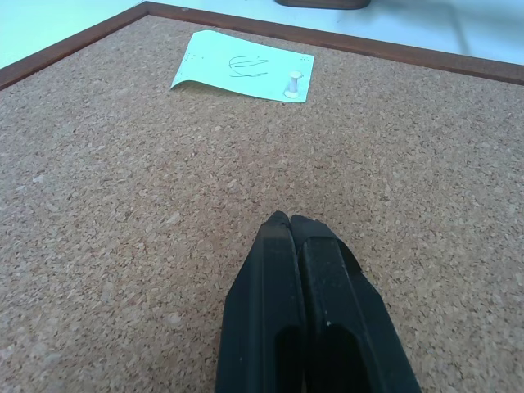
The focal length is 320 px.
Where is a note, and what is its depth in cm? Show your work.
Location: (219, 60)
Edge pixels: (183, 58), (311, 73)
Size in pixels = √((311 − 183)² + (73 − 58)²) = 129 px
Actual size ≈ 7.4 cm
Depth = focal length × actual size ÷ size in pixels = 320 × 7.4 ÷ 129 = 18.4 cm
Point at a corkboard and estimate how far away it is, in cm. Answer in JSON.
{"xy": [141, 187], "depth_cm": 12.2}
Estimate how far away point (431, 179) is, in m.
0.123
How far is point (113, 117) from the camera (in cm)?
15.3
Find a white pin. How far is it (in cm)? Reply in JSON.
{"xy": [291, 93], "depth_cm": 16.4}
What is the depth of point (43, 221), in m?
0.112
